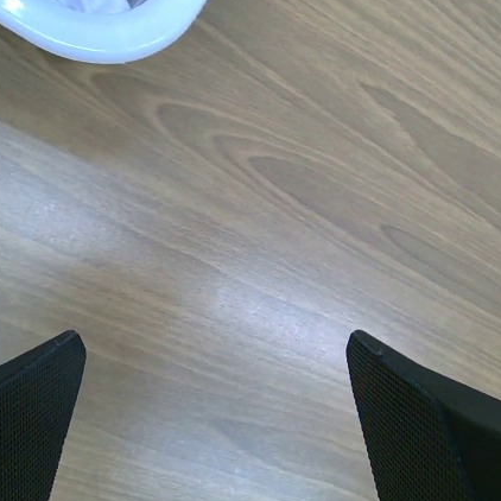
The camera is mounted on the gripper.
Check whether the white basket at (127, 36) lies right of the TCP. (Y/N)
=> N.
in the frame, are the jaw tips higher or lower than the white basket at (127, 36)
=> Lower.
